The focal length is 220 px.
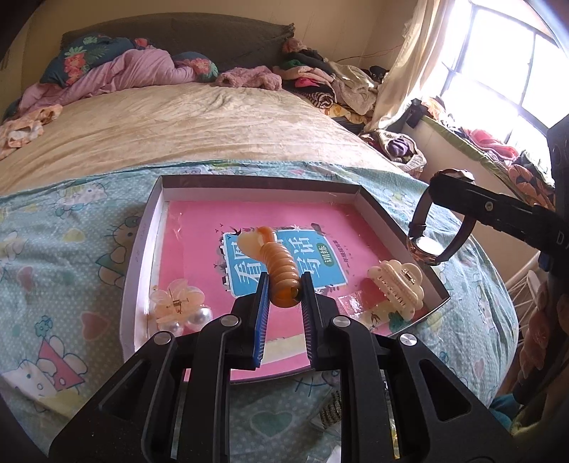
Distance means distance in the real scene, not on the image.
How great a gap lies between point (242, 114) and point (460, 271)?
71.0 centimetres

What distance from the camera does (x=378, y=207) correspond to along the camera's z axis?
12.05 inches

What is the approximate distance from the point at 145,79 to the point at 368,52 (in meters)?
2.149

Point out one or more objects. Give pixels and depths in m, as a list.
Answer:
- orange ribbed hair clip [279,264]: 0.122 m
- watch [425,248]: 0.137 m
- shallow box [142,246]: 0.166 m

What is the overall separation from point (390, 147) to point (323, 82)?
0.676m

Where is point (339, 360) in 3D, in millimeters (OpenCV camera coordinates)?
(19, 47, 65)

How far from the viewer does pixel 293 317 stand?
0.179 meters

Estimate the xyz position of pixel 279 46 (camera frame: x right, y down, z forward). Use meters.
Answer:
(-0.045, -1.573, 1.431)

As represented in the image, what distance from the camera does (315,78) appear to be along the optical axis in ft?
4.271

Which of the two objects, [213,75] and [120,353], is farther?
[213,75]

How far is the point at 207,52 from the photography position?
4.111 ft

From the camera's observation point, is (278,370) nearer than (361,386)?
No

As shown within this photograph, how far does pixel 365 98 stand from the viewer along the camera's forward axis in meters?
1.395

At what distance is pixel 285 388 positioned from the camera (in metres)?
0.127

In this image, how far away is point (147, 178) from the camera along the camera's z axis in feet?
0.891

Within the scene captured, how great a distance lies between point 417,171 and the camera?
4.264 feet

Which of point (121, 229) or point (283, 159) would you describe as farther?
point (283, 159)

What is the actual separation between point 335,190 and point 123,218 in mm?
297
